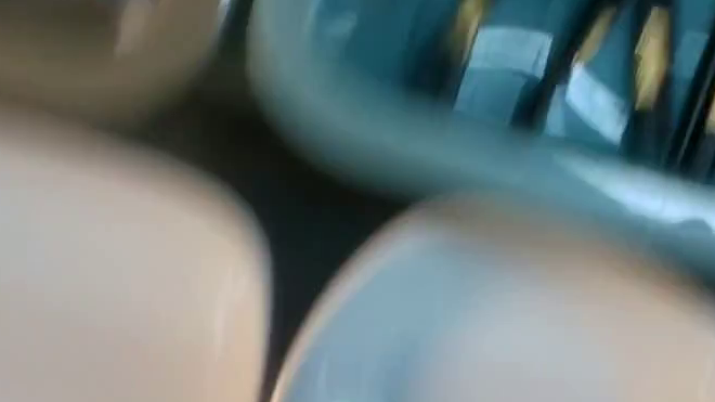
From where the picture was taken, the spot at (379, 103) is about 20.2 cm away.
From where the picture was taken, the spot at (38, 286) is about 28.0 cm away.
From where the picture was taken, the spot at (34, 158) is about 27.6 cm away.
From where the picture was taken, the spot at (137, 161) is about 27.1 cm away.
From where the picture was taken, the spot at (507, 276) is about 26.6 cm away.
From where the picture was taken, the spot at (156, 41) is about 20.7 cm away.
